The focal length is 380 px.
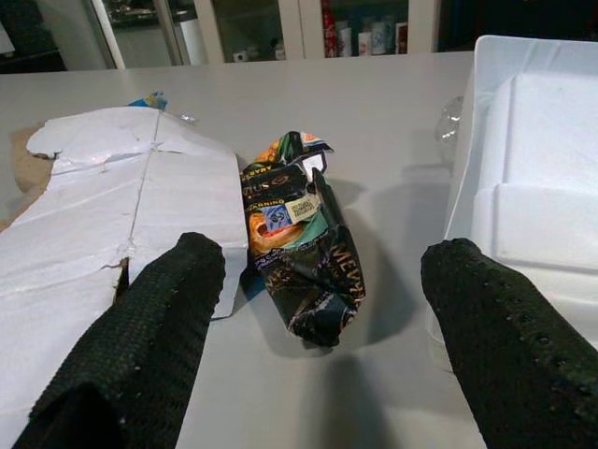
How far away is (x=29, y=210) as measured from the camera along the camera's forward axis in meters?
0.210

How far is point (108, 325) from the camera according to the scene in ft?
0.208

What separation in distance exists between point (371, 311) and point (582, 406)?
0.341 ft

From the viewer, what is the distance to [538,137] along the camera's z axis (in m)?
0.143

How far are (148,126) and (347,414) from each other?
0.214 metres

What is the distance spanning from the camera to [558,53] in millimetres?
168

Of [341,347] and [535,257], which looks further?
[341,347]

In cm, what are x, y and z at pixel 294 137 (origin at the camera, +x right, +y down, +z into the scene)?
(-0.2, -5.1, 22.2)

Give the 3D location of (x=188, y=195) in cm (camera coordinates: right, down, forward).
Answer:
(-5.6, -1.5, 19.4)

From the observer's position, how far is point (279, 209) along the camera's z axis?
19.2cm

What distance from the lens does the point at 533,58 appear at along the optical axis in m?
0.170

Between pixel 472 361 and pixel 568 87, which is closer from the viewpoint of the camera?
pixel 472 361

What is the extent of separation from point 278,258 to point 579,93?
5.57 inches

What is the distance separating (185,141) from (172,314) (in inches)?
7.45

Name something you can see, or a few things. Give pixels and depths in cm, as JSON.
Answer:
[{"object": "wrapper", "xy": [299, 234], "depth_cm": 17.5}]

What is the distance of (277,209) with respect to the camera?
19.3cm

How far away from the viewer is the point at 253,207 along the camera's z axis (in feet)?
0.645

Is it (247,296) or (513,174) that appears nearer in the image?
(513,174)
